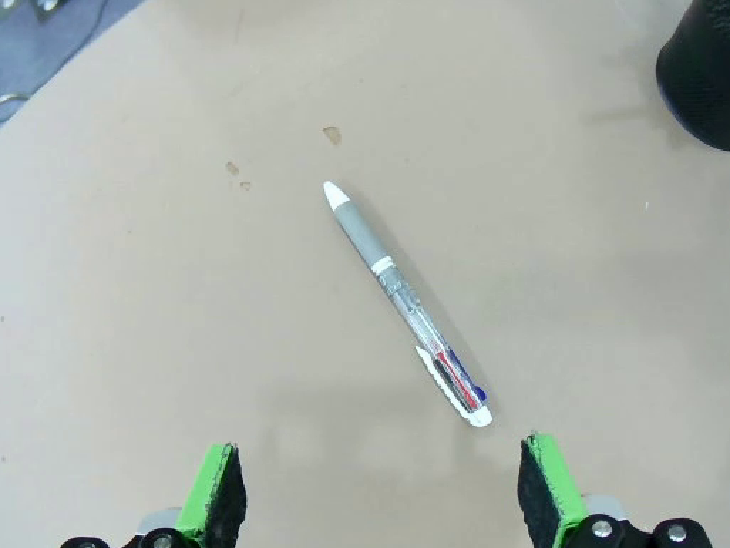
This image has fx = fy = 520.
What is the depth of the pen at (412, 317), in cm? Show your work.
True size ≈ 13.9 cm
Edges: (323, 187), (486, 424)
Size in pixels = √((486 − 323)² + (424 − 187)²) = 288 px
Distance from the camera = focal length × true size / size in pixels = 520 × 13.9 / 288 = 25.1 cm
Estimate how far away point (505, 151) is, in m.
0.248
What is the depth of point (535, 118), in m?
0.248
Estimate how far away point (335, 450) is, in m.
0.244
